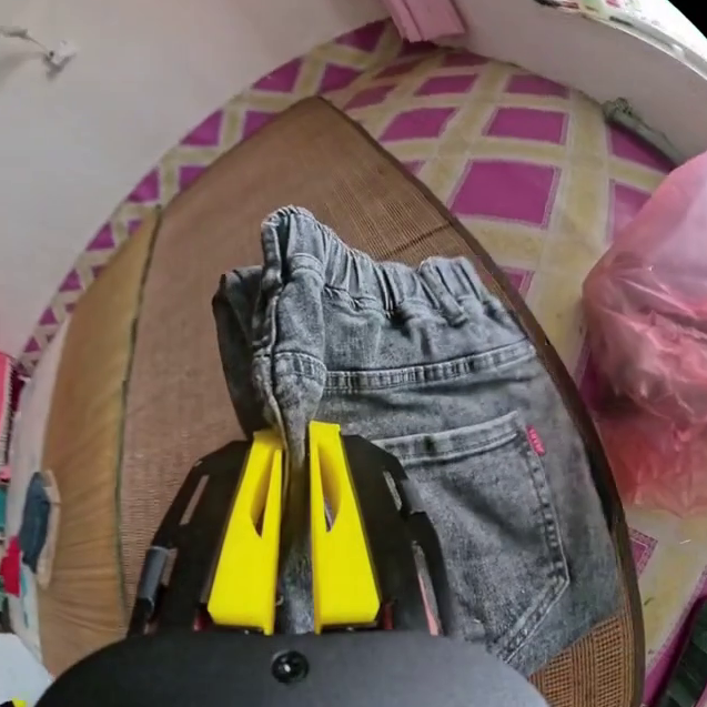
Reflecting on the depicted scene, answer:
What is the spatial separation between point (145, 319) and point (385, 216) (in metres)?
0.858

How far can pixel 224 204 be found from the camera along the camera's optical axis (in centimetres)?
105.4

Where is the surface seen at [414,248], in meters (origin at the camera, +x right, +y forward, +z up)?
(0.115, 0.586, 0.198)

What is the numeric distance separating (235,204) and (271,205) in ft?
0.808

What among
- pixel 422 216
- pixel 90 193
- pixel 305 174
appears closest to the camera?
pixel 422 216

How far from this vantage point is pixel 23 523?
2.467 feet

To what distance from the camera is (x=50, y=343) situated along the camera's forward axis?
1746mm

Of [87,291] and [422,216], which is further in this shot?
[87,291]

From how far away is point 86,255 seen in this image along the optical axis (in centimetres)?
146.6

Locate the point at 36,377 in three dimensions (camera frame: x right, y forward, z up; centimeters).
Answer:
(-248.7, 169.9, -2.6)

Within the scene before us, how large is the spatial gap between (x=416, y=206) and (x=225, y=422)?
1.954 feet

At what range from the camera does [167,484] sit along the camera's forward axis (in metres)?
0.594

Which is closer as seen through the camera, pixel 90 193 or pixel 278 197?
pixel 278 197

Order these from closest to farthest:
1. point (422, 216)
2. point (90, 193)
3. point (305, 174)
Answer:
point (422, 216) → point (305, 174) → point (90, 193)

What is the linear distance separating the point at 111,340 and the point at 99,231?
893mm

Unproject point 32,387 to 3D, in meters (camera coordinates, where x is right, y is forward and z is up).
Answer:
(-2.517, 1.672, -0.104)

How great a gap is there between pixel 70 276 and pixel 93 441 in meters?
1.396

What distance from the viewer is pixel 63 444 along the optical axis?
38.09 inches

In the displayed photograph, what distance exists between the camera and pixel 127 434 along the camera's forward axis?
0.747 m

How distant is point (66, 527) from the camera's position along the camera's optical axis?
2.399 feet

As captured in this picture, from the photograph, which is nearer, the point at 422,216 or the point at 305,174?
the point at 422,216

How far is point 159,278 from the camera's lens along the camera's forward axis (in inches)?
41.29

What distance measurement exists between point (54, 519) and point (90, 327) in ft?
3.125
